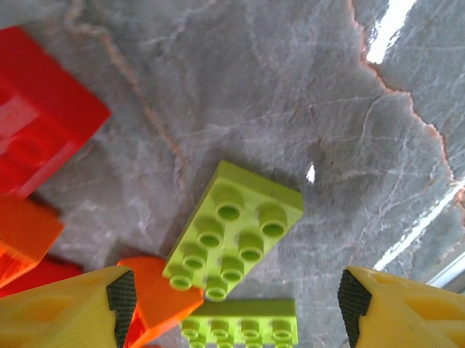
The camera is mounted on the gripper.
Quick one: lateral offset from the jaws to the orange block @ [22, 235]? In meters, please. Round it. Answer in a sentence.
The left/right gap between the gripper fingers and the orange block @ [22, 235] measures 0.08 meters left.
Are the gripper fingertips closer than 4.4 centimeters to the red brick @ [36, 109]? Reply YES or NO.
NO.
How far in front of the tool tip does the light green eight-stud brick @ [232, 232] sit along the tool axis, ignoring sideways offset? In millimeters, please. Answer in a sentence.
In the pointing direction, the distance still to close between the jaws and the light green eight-stud brick @ [232, 232] is 13 millimeters.
